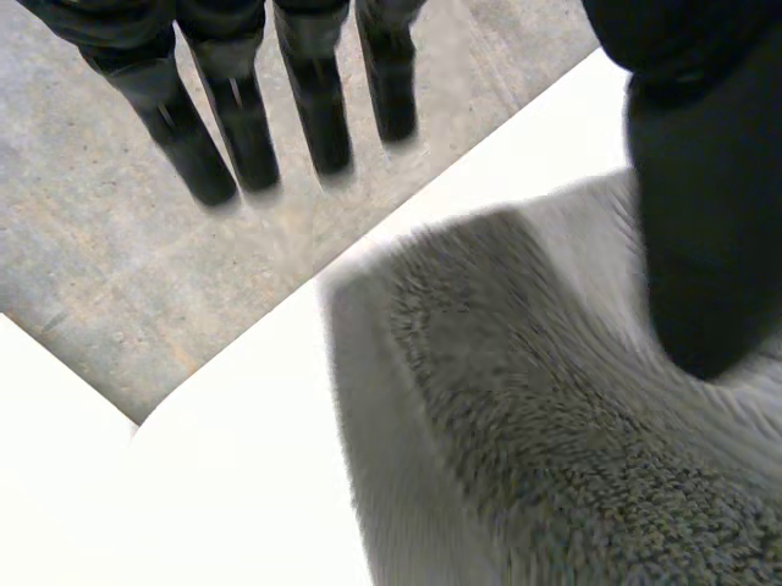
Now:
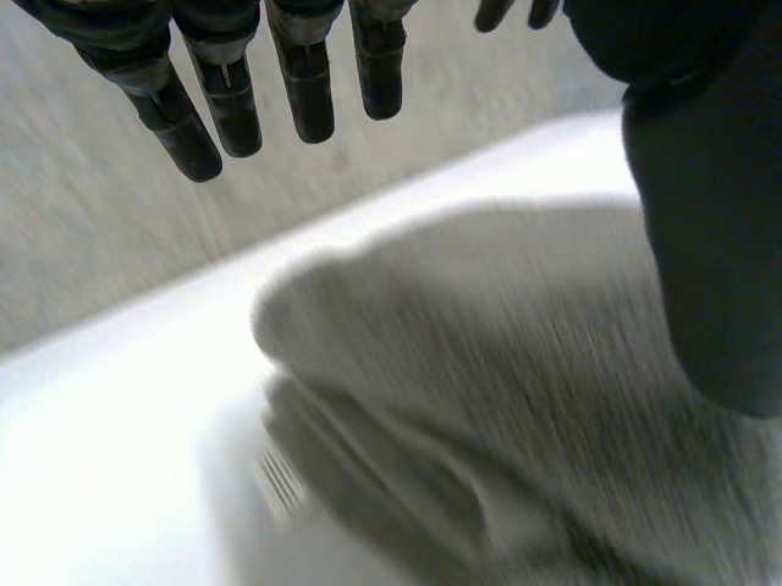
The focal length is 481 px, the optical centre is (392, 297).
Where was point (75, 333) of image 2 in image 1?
[407, 209]
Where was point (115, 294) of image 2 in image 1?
[426, 167]
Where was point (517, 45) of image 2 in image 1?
out of view
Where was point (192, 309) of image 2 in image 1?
[535, 143]
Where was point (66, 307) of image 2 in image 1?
[388, 188]
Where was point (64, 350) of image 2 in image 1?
[411, 220]
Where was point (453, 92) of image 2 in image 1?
out of view
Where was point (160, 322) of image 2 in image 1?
[506, 164]
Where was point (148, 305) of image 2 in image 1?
[469, 164]
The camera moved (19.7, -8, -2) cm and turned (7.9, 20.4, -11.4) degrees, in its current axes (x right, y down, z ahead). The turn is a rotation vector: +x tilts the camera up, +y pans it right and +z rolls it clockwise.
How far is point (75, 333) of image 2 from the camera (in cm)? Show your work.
Same point in image 1: (407, 209)
Lens distortion: small
Without the rotation = (407, 209) rotated by (-7.9, -20.4, 11.4) degrees = (244, 261)
Parallax in x = 244 - 75 = 169 px
Pixels from centre = 244 - 392 = -148 px
Depth = (focal length · move right - pixels from centre · move ahead) / parallax = (481 · 19.7 - (-148) · (-2)) / 169 = (9475.7 - 296) / 169 = 9179.7 / 169 = 54.3 cm
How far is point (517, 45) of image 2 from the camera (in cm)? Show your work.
Same point in image 1: out of view, so can't triangulate
Depth ≈ 80.7 cm
